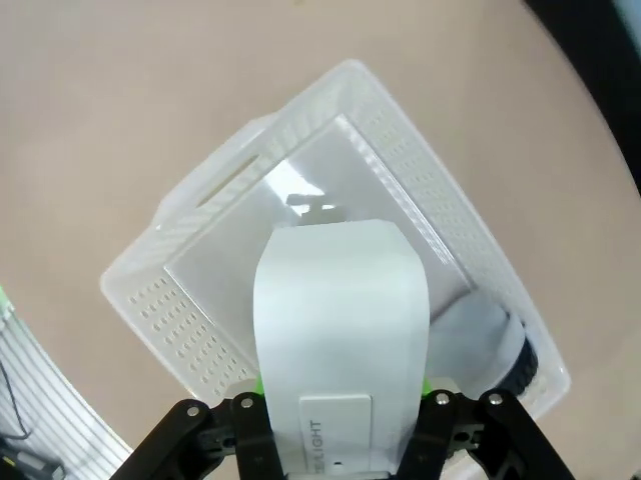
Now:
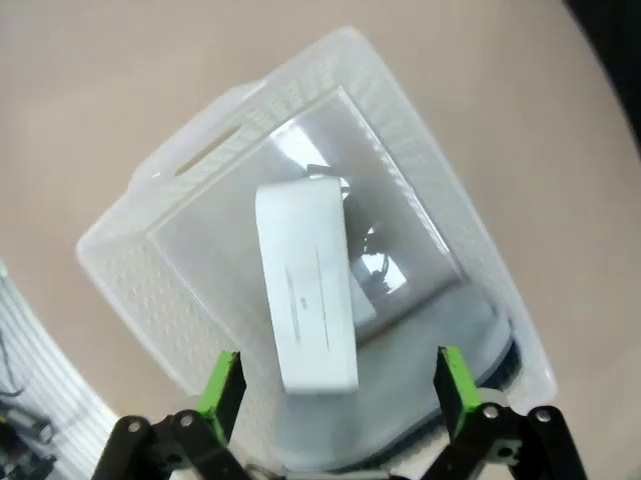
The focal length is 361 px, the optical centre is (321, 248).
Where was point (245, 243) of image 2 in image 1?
hidden
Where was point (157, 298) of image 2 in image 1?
[179, 328]
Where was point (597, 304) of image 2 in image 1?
[598, 299]
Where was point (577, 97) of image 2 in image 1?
[560, 106]
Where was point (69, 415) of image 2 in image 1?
[80, 456]
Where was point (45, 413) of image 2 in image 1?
[56, 455]
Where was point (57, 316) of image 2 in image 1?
[71, 354]
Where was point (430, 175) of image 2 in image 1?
[434, 191]
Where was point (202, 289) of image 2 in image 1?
[221, 318]
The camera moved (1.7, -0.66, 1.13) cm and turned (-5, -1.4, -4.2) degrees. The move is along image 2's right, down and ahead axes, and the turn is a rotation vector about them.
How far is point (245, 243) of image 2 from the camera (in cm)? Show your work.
Same point in image 1: hidden, so can't triangulate
Depth by eye ~ 27.0 cm
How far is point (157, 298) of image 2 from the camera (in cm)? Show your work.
Same point in image 1: (179, 328)
Lens distortion: too large to triangulate
Depth by eye ~ 23.9 cm
